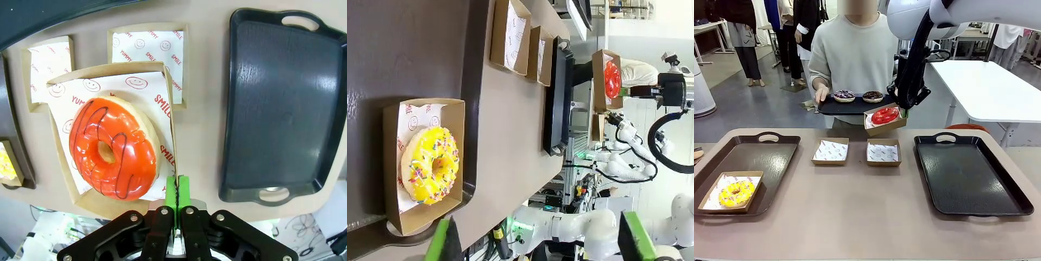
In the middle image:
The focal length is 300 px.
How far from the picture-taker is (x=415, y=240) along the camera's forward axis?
326mm

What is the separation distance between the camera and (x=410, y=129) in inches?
13.59

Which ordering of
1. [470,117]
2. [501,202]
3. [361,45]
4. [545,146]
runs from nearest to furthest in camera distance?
[361,45] < [470,117] < [501,202] < [545,146]

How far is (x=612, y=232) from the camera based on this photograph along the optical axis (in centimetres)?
100.1

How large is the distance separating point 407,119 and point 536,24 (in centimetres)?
57.8

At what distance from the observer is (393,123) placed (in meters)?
0.290

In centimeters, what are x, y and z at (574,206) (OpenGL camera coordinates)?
(49.8, -71.3, -270.8)

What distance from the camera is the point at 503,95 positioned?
0.639 m

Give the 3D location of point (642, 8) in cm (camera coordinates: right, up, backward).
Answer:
(186.3, 190.2, -410.9)

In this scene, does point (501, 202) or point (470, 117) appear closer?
point (470, 117)

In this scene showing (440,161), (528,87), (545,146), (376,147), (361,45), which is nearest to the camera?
(361,45)

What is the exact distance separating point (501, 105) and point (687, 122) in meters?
4.413

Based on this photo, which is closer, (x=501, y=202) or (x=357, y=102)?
(x=357, y=102)

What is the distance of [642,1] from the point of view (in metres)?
4.098

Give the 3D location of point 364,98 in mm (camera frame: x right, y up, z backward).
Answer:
(-161, 32, -280)

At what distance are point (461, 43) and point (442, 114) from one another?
0.408 feet

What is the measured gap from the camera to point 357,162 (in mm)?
275

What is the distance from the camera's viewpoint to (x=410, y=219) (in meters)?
0.329

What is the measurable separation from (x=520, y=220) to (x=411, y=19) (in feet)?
3.019

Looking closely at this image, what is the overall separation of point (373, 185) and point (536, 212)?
90.8cm

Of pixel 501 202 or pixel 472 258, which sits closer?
pixel 501 202

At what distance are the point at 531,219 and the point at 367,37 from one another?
960 millimetres

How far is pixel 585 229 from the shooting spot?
3.551ft
